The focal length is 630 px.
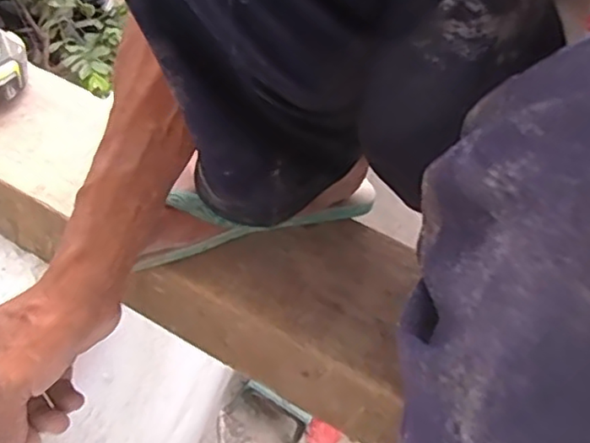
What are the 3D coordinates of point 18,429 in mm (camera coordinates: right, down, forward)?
(-182, 137, 407)

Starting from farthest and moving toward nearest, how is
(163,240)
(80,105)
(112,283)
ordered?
(80,105) → (163,240) → (112,283)

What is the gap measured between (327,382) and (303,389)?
0.089 feet

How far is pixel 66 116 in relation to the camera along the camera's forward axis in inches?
22.15

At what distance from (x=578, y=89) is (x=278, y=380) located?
46.1cm

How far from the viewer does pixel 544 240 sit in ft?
0.25

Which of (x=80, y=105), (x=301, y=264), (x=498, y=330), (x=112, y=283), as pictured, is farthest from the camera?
(x=80, y=105)

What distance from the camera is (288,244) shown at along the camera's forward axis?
20.97 inches

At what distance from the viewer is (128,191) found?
0.40 meters

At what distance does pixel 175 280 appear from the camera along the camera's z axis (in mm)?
489

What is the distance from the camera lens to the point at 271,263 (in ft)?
1.70

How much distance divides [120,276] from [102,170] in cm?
7.5

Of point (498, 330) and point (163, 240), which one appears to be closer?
point (498, 330)

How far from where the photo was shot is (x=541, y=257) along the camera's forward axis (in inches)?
2.97

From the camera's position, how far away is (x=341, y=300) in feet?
1.67

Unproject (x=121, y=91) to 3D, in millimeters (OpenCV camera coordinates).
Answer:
(-111, -83, 389)

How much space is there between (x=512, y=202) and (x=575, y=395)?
23 millimetres

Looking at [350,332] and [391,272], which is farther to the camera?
[391,272]

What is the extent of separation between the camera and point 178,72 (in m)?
0.29

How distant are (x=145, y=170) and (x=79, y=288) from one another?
0.09 meters

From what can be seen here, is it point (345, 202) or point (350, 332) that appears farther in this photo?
point (345, 202)

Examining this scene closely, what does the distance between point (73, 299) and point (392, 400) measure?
23.0 centimetres

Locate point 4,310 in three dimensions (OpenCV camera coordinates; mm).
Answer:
(-192, 60, 401)
